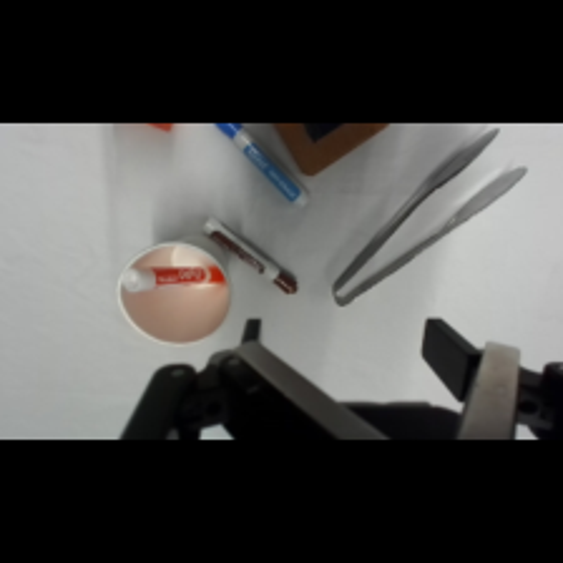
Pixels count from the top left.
Prompt: Depth-wise, point (x=333, y=147) or point (x=76, y=418): which comes first?
Response: point (x=333, y=147)

Prompt: Which one is farther, camera-wise: point (x=169, y=272) or point (x=224, y=212)?
Response: point (x=224, y=212)

Prompt: What's the distance from my viewpoint to point (x=262, y=227) in centimetres? A rough figure will do.
Response: 33 cm

Prompt: Find the distance between point (x=358, y=179) and the camera. Answer in centimetres. A rough figure will do.
Response: 32 cm

Prompt: Find the depth of point (x=152, y=255). Answer in centimetres. A rough figure will do.
Response: 25 cm

